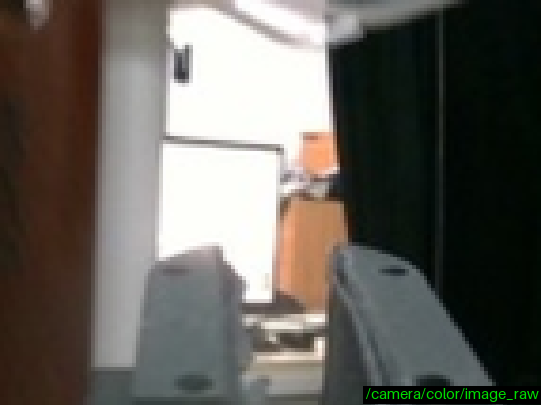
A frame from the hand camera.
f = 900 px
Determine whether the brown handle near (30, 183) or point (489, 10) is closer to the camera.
The brown handle near (30, 183)

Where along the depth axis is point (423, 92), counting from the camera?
6.1 feet

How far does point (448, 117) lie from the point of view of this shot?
4.5 feet

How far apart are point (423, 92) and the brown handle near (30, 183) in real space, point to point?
5.9 feet

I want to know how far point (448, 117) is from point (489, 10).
0.6 feet

